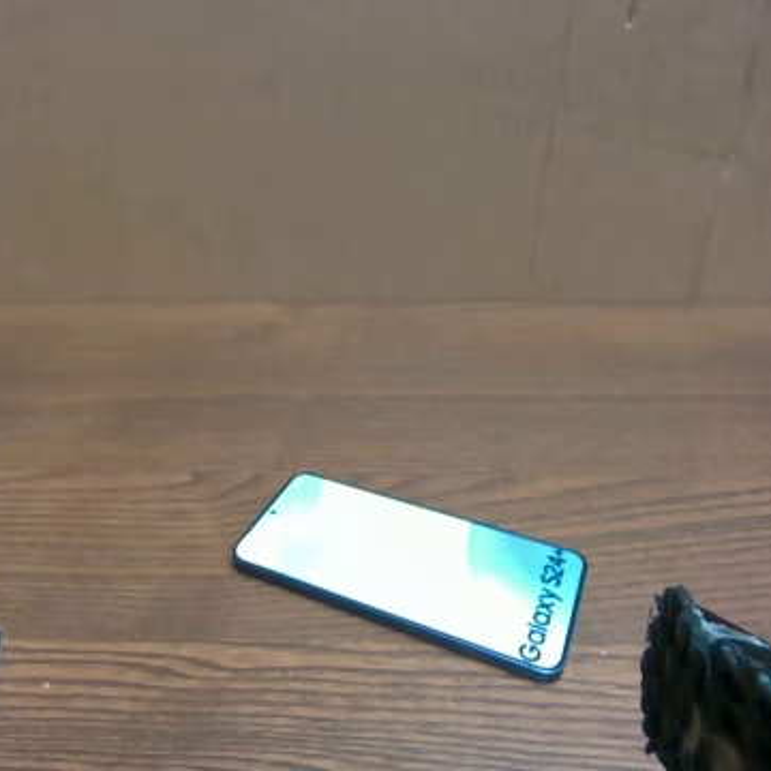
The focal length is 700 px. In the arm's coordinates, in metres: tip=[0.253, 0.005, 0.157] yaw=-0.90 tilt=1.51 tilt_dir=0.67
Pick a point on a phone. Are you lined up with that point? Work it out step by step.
Phone: pixel (414, 568)
Going straight down, the gripper lands: below the image
Gap right in the image ≈ 0.043 m
Gap up in the image ≈ 0.174 m
Image right, in the arm's axes = (cos(yaw), sin(yaw)) = (cos(-0.90), sin(-0.90)) = (0.622, -0.783)
Image up, in the arm's axes = (-sin(yaw), cos(yaw)) = (0.783, 0.622)
Move = gap right × image right + gap up × image up = 0.043 × (0.622, -0.783) + 0.174 × (0.783, 0.622) = (0.163, 0.075) m
Goal = tip + move = (0.253, 0.005) + (0.163, 0.075) = (0.416, 0.080) m
Distance to move = √(0.163² + 0.075²) = 0.179 m
Lined up (within 0.02 m)? 0.179 ≥ 0.02, so no
